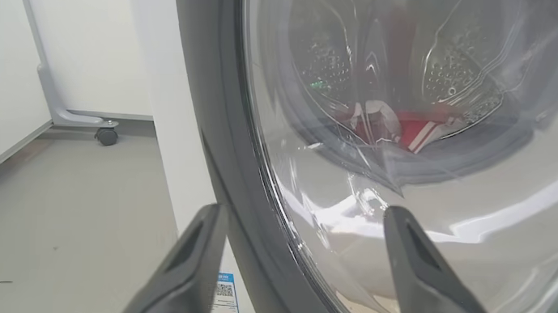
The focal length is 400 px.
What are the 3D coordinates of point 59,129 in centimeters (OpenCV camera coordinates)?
(-70.1, -8.1, 131.5)

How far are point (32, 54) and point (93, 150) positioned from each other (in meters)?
0.309

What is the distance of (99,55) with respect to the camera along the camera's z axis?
116.0 centimetres

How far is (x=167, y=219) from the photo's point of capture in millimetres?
913

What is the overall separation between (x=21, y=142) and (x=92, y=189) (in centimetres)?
28.2

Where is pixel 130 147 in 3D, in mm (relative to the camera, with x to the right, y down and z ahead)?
(-456, -22, 1257)

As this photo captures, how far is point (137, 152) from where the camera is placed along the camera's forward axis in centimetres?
122.6

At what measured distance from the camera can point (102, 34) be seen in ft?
3.691

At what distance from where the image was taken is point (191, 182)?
1.636 feet

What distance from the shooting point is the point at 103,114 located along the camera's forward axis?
1260 mm

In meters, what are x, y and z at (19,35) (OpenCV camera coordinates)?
(-0.690, -0.322, 1.106)

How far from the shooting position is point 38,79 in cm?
119.4

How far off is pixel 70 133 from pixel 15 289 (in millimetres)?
680

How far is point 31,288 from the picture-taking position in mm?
739

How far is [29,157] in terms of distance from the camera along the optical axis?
121.2 cm
